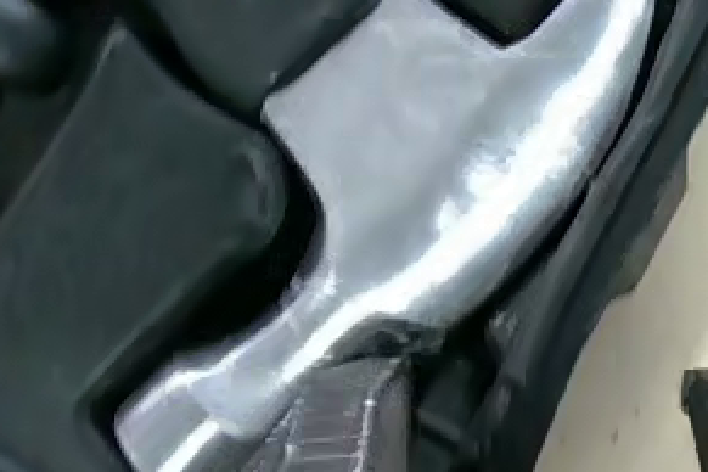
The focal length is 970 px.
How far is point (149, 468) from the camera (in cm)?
10.7
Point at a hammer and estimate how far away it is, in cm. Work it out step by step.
Position in the image: (441, 144)
Endpoints: (328, 51), (521, 260)
Size in pixels = sqrt((521 - 328)^2 + (260 - 51)^2) = 284 px
Actual size ≈ 3.3 cm
Depth = focal length * actual size / size in pixels = 970 * 3.3 / 284 = 11.3 cm
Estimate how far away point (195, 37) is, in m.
0.114
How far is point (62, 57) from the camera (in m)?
0.120
